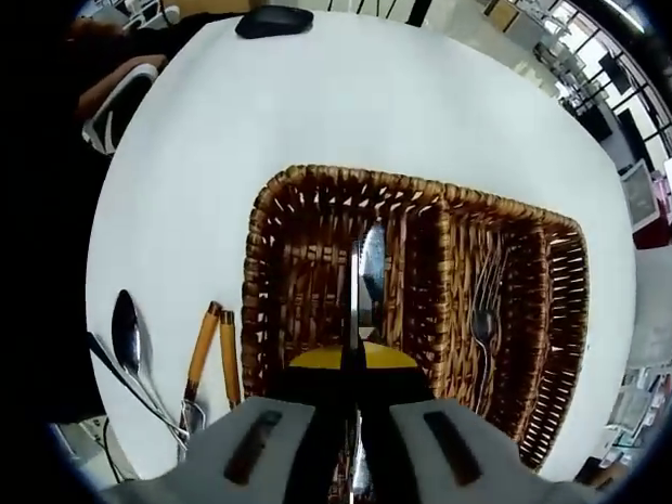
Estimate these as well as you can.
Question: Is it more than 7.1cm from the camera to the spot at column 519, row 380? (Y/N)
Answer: Y

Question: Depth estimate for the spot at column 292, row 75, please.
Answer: 16.5cm

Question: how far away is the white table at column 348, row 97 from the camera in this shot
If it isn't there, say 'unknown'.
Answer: 16.5cm

